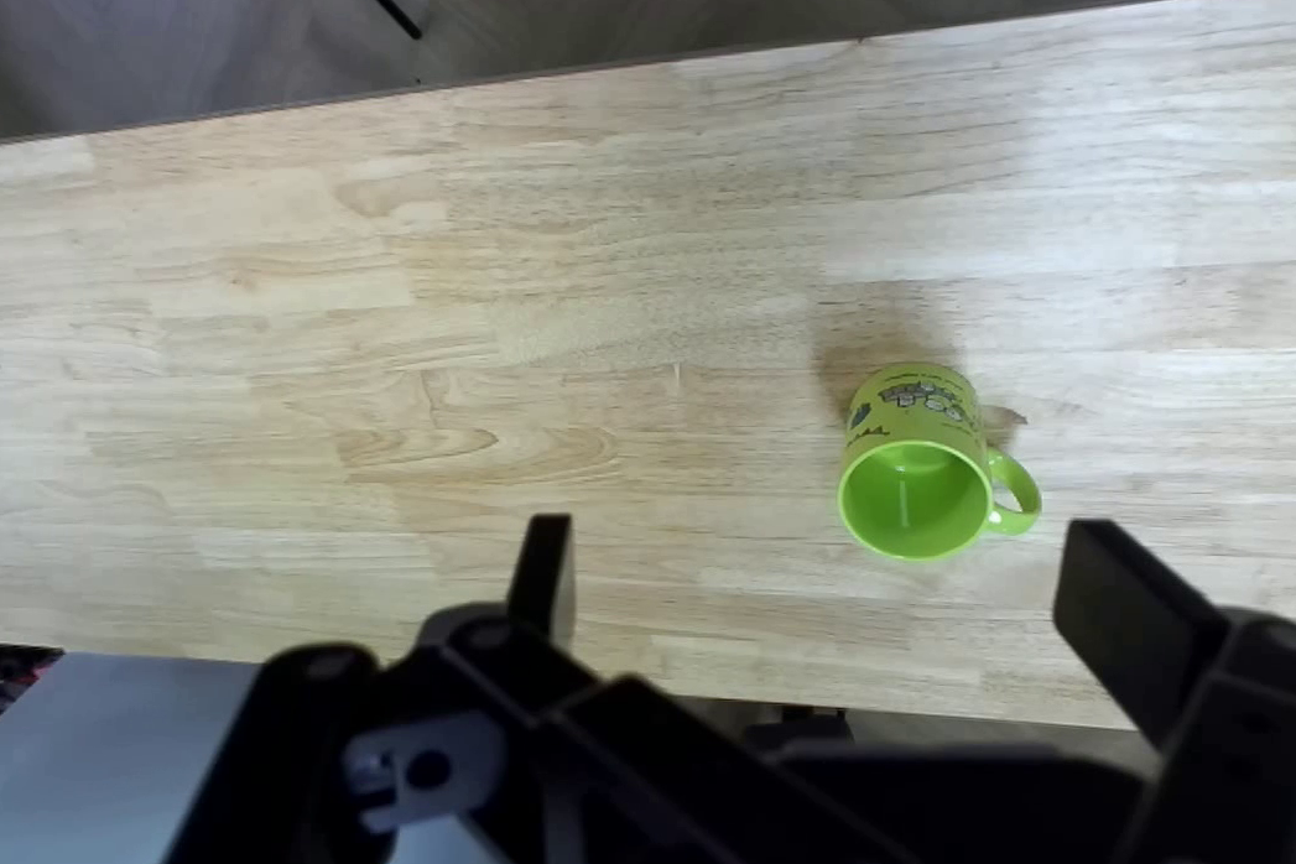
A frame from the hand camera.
Query: How wide does the lime-green mug at (920, 466) measure?
Result: 95 mm
Query: How much is the distance from the lime-green mug at (920, 466) to the handle at (1013, 521)?
Result: 82 mm
Query: depth from camera for the handle at (1013, 521)
Result: 531 mm
